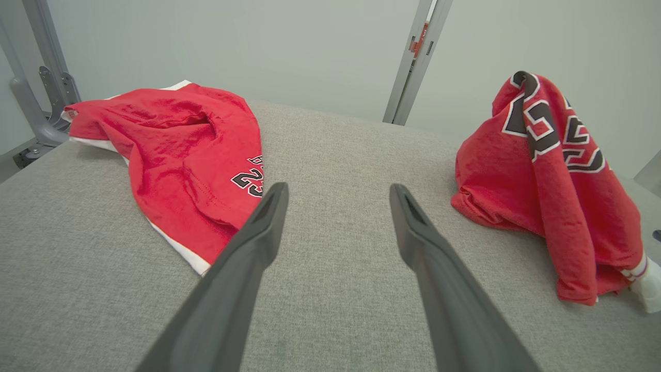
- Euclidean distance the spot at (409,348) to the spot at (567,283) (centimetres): 16.2
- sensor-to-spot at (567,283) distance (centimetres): 21.3
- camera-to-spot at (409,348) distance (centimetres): 17.4
